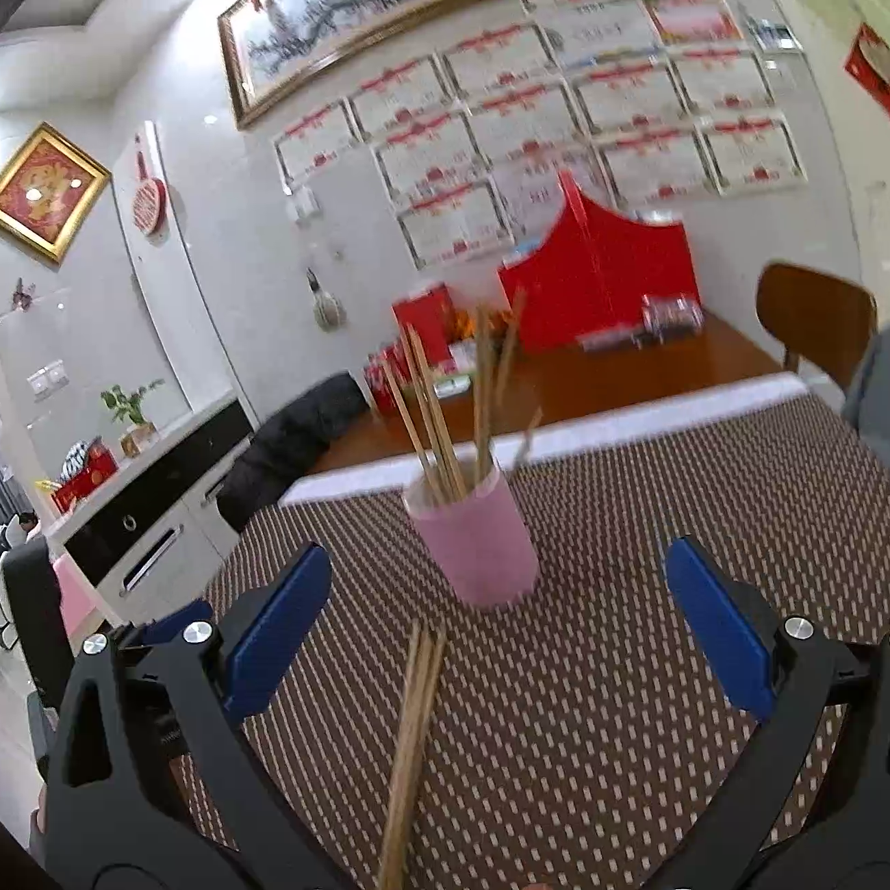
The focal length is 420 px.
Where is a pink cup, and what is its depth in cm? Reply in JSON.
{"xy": [476, 539], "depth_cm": 30.2}
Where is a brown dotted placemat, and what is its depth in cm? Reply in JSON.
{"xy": [587, 734], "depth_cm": 20.5}
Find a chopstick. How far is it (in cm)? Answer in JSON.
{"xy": [427, 467], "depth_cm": 35.0}
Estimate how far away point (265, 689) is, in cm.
6.6
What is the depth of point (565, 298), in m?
0.856
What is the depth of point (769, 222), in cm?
84.4
